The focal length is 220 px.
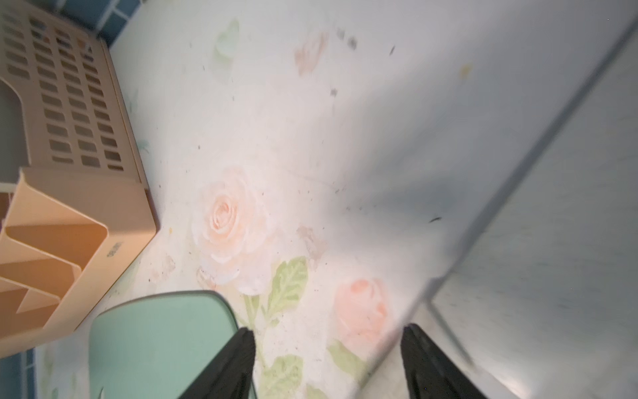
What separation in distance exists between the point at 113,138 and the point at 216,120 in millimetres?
163

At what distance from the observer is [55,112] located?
0.806 ft

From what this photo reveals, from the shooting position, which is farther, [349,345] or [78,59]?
[78,59]

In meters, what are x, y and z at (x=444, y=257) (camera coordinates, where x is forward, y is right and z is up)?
(0.126, 0.071, -0.029)

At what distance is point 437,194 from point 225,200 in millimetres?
179

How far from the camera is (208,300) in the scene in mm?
219

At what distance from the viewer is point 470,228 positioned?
0.121 m

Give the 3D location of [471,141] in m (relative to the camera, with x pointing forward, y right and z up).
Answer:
(0.122, 0.084, 0.031)

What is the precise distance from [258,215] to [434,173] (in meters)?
0.138

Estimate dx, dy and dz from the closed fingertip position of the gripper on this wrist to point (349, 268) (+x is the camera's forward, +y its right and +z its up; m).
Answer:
(0.058, 0.016, 0.009)

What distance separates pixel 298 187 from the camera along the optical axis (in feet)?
0.574

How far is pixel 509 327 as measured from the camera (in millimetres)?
111

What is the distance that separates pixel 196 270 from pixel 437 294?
222mm

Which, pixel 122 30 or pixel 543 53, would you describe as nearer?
pixel 543 53

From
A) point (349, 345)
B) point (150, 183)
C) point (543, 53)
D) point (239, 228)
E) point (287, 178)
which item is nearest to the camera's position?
point (543, 53)

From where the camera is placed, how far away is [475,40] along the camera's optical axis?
0.123 metres

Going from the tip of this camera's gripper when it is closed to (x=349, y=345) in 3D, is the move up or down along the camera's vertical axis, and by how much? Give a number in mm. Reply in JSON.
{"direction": "down", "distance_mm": 39}

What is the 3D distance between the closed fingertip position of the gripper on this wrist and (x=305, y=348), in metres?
0.090

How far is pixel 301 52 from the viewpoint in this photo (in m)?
0.178

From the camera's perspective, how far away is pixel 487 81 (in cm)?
12.0

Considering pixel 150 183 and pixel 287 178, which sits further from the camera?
pixel 150 183

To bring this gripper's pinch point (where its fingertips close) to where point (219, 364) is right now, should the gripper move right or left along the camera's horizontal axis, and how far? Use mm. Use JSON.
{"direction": "left", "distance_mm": 37}

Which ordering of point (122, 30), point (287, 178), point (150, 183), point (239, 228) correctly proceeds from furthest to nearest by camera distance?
point (122, 30) > point (150, 183) > point (239, 228) > point (287, 178)

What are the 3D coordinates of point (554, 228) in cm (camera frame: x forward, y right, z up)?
(10.5, 11.1, -1.1)

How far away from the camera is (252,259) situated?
0.195 metres

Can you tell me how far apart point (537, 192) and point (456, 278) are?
0.055 m

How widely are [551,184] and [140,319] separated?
1.336 feet
